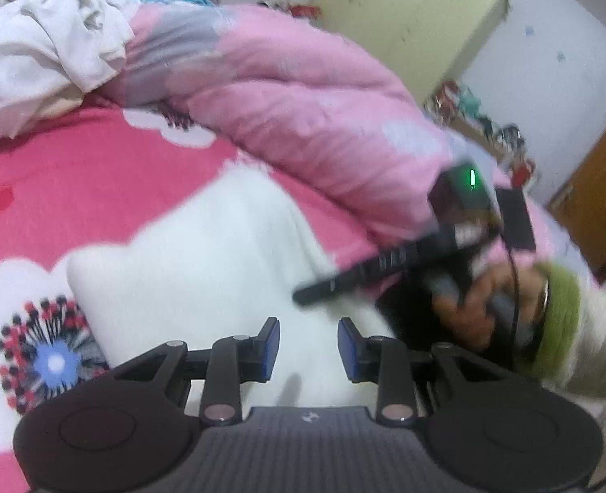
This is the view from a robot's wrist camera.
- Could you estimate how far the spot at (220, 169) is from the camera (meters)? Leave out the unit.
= 0.437
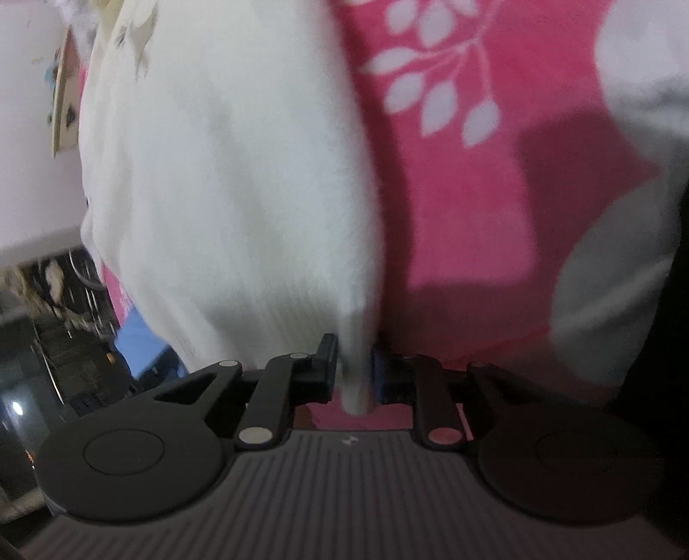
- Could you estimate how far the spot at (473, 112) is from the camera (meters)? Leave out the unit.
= 0.087
